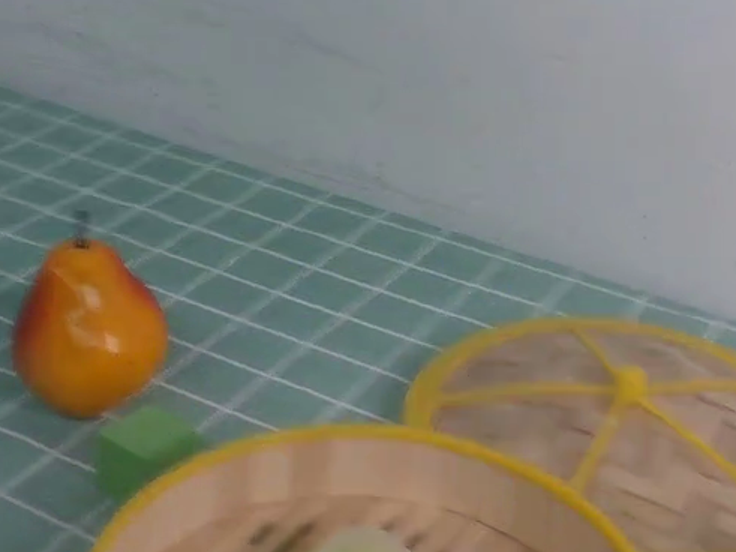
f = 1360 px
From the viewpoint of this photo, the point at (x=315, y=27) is 34 inches away.
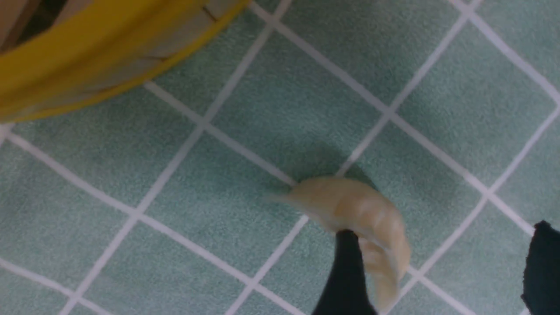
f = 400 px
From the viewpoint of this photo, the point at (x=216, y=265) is 6 inches away.
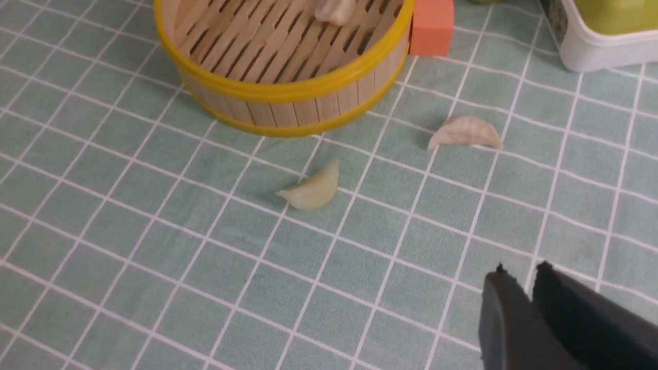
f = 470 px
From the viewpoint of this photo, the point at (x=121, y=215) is 15 inches away.
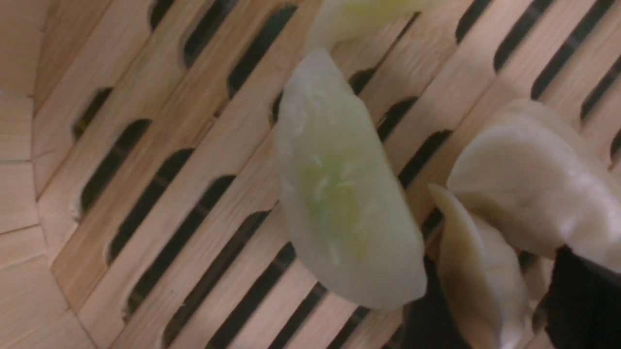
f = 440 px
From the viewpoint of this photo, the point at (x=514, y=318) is 4 inches away.
